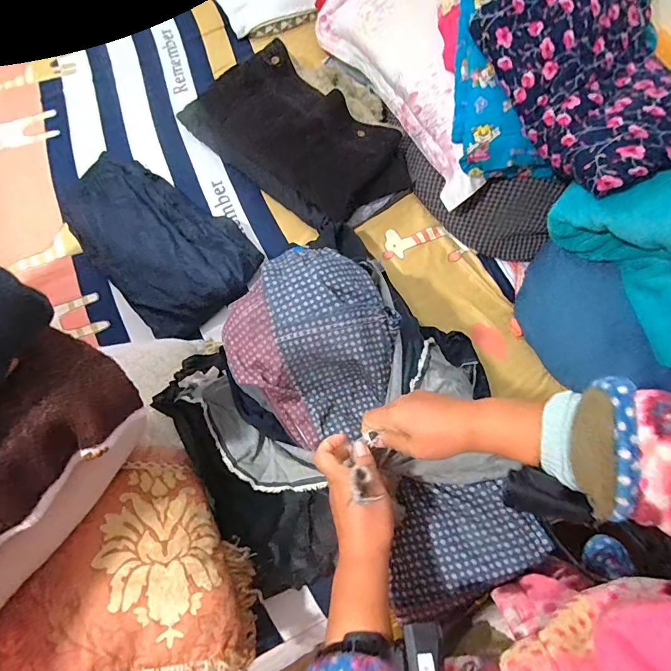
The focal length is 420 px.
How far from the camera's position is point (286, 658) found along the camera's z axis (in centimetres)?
79.5

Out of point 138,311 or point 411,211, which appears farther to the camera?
point 411,211

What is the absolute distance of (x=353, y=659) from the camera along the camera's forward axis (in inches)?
13.36

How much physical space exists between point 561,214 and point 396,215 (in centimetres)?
39.3

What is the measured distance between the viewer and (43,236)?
108.0 centimetres

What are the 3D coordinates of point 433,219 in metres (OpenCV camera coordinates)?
(0.255, -0.302, 1.095)

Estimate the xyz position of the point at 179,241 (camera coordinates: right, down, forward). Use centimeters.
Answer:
(-36.5, -22.0, 98.2)

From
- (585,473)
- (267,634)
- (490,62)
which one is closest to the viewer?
(585,473)

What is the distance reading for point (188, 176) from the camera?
1.134m

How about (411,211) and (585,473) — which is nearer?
(585,473)

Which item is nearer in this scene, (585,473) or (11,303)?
(585,473)

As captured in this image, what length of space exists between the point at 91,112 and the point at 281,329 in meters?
1.104

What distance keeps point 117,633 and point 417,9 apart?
137.7 centimetres

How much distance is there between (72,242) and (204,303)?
413mm

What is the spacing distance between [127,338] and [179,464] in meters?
0.423

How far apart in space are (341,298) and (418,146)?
2.285 feet

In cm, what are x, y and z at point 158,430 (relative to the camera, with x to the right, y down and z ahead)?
(-30.3, 16.3, 71.8)

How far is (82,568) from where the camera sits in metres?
0.570

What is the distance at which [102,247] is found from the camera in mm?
1013

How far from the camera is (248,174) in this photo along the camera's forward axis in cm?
114.2

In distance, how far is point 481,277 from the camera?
1.032m

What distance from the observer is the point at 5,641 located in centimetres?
53.4

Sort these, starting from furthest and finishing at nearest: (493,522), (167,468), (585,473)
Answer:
1. (167,468)
2. (493,522)
3. (585,473)
